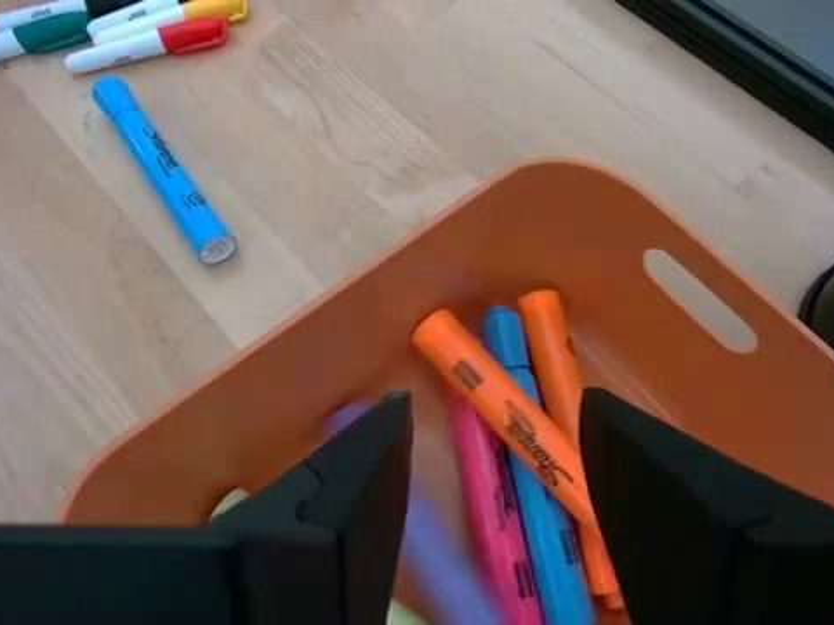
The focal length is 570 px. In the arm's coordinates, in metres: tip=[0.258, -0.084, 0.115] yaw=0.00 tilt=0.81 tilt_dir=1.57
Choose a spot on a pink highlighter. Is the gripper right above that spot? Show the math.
Pink highlighter: pixel (482, 453)
Where the gripper would land: (467, 494)
Gap right in the image ≈ 0.005 m
Gap up in the image ≈ 0.014 m
Image right, in the arm's axes = (cos(yaw), sin(yaw)) = (cos(0.00), sin(0.00)) = (1.000, 0.000)
Image up, in the arm's axes = (-sin(yaw), cos(yaw)) = (0.000, 1.000)
Move = gap right × image right + gap up × image up = 0.005 × (1.000, 0.000) + 0.014 × (0.000, 1.000) = (0.005, 0.014) m
Goal = tip + move = (0.258, -0.084) + (0.005, 0.014) = (0.263, -0.070) m
Length of the move = √(0.005² + 0.014²) = 0.015 m
Lined up (within 0.02 m)? 0.015 < 0.02, so yes
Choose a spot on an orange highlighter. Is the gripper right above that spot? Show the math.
Orange highlighter: pixel (475, 374)
Where the gripper would land: (467, 494)
Gap right in the image ≈ 0.003 m
Gap up in the image ≈ 0.040 m
Image right, in the arm's axes = (cos(yaw), sin(yaw)) = (cos(0.00), sin(0.00)) = (1.000, 0.000)
Image up, in the arm's axes = (-sin(yaw), cos(yaw)) = (0.000, 1.000)
Move = gap right × image right + gap up × image up = 0.003 × (1.000, 0.000) + 0.040 × (0.000, 1.000) = (0.003, 0.040) m
Goal = tip + move = (0.258, -0.084) + (0.003, 0.040) = (0.261, -0.044) m
Length of the move = √(0.003² + 0.040²) = 0.040 m
Lined up (within 0.02 m)? 0.040 ≥ 0.02, so no
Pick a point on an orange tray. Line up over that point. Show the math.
Orange tray: pixel (560, 228)
Where the gripper would land: (467, 494)
Gap right in the image ≈ 0.035 m
Gap up in the image ≈ 0.092 m
Image right, in the arm's axes = (cos(yaw), sin(yaw)) = (cos(0.00), sin(0.00)) = (1.000, 0.000)
Image up, in the arm's axes = (-sin(yaw), cos(yaw)) = (0.000, 1.000)
Move = gap right × image right + gap up × image up = 0.035 × (1.000, 0.000) + 0.092 × (0.000, 1.000) = (0.035, 0.092) m
Goal = tip + move = (0.258, -0.084) + (0.035, 0.092) = (0.293, 0.008) m
Length of the move = √(0.035² + 0.092²) = 0.098 m
Lined up before moving (within 0.02 m)? 0.098 ≥ 0.02, so no
